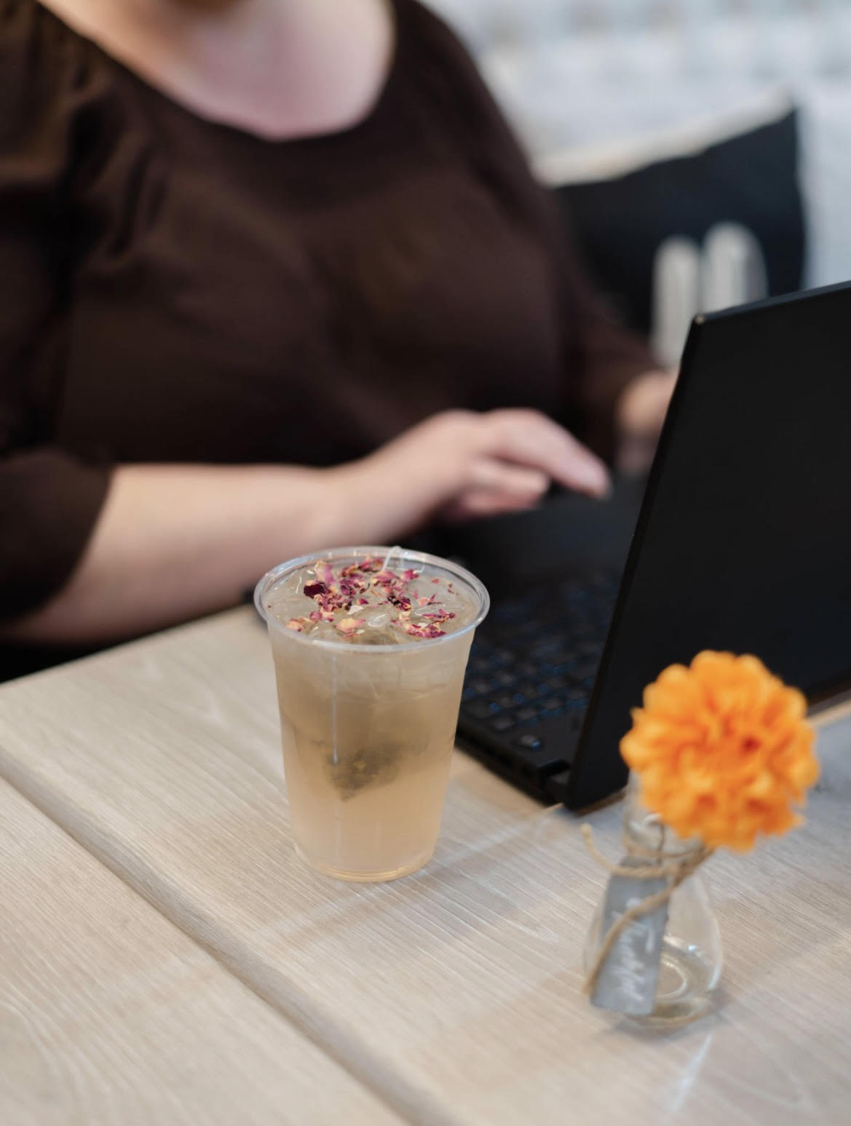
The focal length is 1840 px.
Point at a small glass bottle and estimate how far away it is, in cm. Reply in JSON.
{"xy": [681, 926], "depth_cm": 67.9}
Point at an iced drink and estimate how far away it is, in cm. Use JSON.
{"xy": [368, 701], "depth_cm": 71.6}
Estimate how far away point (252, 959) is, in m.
0.709
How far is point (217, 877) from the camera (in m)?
0.752
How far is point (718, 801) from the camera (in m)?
0.609
